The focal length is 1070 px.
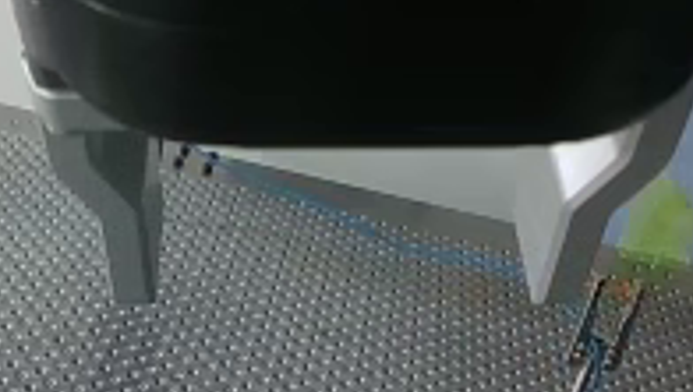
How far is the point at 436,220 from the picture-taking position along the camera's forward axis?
105.7 centimetres

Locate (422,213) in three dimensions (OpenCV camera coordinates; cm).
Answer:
(7.4, 1.8, 106.6)

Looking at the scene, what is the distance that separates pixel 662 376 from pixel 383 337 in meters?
0.234

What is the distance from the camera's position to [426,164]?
155.3 centimetres

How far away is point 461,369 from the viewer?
32.98 inches

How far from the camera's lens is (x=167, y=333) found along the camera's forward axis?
2.598 feet

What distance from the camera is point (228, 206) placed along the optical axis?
39.12 inches

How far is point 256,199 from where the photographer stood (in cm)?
101.5

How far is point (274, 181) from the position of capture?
1.059 metres

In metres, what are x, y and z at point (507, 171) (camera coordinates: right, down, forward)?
(0.226, -0.034, 1.541)

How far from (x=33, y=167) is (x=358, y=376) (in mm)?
382

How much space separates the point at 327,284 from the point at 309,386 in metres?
0.148

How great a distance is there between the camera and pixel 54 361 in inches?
28.86

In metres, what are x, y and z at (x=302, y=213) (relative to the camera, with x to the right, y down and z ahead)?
(-0.042, 0.017, 1.011)

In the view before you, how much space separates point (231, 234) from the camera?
946 millimetres
